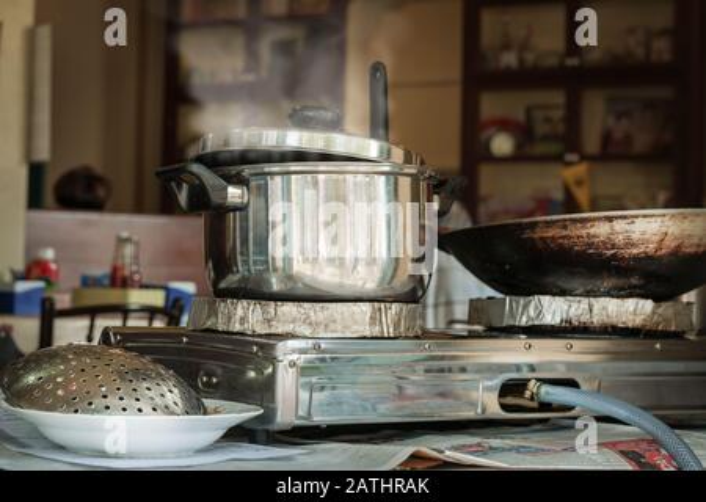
- For a 0.5 m opening, is the stainless steel pot @ column 314, row 207 narrow enough? (yes/no)
- yes
- What's the distance between the gas stove burner @ column 306, row 319 and the pot lid @ column 297, row 148 (metres)? Round it.
- 0.2 m
- How far does the gas stove burner @ column 306, row 319 lie from the point of view of this shot (metres)? Round it.
- 1.9 m
